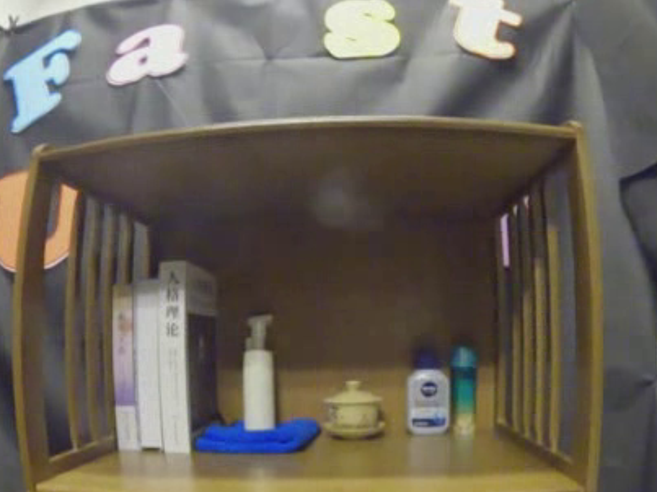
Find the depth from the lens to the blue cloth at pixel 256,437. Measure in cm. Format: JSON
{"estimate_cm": 64.1}
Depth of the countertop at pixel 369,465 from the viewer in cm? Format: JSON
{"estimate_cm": 54.1}
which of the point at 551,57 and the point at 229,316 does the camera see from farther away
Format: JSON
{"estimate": "point at 551,57"}
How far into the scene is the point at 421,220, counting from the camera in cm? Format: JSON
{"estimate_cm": 85.1}
